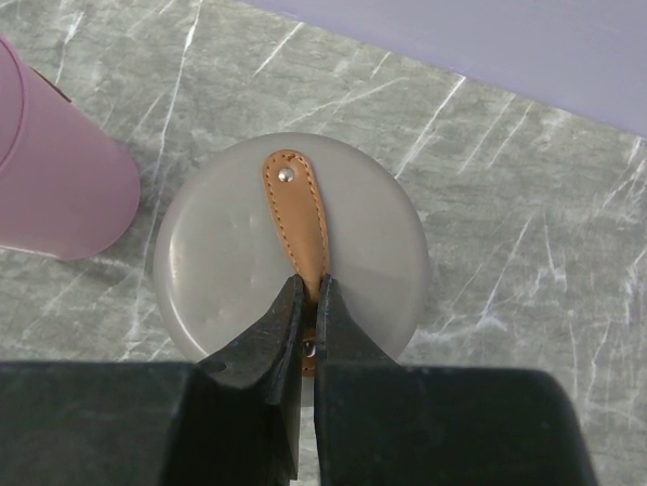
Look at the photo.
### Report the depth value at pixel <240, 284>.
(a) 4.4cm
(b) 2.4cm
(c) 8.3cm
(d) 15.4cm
d

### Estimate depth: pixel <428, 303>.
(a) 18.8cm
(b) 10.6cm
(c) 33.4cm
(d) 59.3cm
c

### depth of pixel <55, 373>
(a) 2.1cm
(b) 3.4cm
b

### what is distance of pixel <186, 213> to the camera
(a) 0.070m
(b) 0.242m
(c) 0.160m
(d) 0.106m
c

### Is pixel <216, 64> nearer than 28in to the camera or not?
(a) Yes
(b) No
a

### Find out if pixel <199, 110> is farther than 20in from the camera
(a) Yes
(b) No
b

